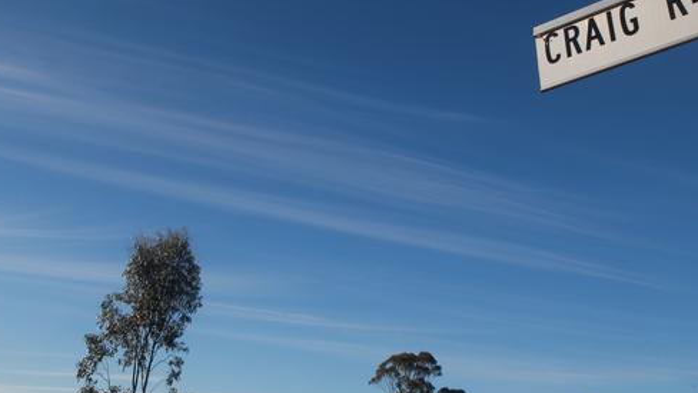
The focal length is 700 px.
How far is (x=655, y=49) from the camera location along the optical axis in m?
2.98

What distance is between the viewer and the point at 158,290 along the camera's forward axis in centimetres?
3002

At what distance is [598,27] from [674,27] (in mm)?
344

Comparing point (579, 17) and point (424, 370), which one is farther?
point (424, 370)

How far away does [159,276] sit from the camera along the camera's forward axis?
30.1 meters

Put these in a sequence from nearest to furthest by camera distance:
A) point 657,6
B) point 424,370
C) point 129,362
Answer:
point 657,6, point 129,362, point 424,370

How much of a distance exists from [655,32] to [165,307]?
95.5 feet

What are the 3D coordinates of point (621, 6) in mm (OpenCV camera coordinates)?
(1254, -875, 3148)

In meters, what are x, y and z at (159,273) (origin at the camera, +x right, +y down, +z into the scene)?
(-8.09, 3.30, 30.14)

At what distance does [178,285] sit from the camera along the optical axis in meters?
30.4

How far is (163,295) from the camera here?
98.7 feet

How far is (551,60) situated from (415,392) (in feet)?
216

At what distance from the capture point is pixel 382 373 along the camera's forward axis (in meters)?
67.0

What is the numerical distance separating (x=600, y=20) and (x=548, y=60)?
0.96ft

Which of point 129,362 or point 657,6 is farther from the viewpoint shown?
point 129,362

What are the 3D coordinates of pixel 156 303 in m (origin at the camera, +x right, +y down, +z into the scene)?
(-8.14, 4.55, 29.92)

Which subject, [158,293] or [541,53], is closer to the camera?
[541,53]

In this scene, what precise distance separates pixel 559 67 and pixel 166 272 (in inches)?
1127

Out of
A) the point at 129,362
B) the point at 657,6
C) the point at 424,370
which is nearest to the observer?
the point at 657,6

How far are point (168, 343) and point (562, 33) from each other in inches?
1146

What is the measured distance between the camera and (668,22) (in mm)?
2972

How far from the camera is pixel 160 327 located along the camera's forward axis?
98.5ft

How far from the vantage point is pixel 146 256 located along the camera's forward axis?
30156mm
